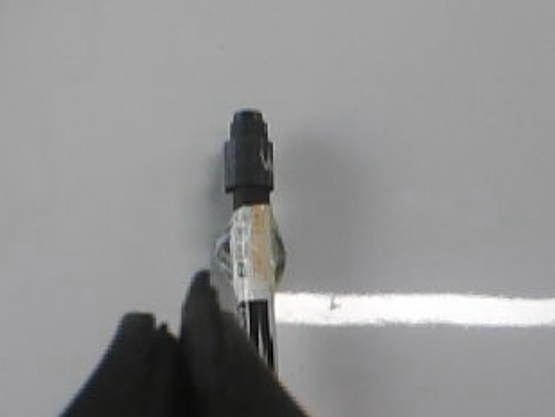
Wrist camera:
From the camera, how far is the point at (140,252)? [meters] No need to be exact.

Around 0.38 meters.

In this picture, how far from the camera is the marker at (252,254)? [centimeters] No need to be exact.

It's 36 centimeters away.

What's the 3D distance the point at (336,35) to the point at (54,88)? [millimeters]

Estimated: 132 millimeters.

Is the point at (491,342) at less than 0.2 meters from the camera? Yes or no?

no

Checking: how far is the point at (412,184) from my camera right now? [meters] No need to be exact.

0.40 meters.

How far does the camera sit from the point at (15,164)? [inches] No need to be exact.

Around 15 inches.

